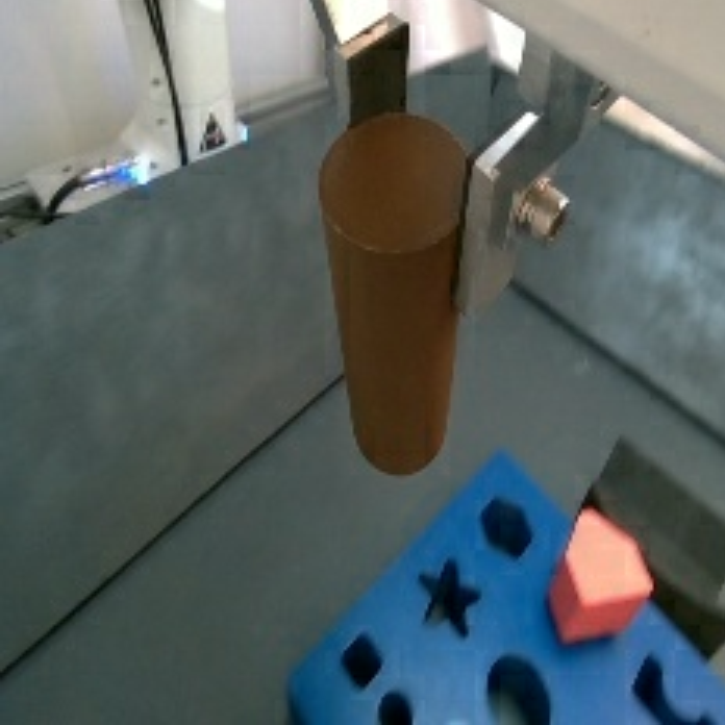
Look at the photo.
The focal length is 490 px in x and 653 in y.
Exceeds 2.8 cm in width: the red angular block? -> yes
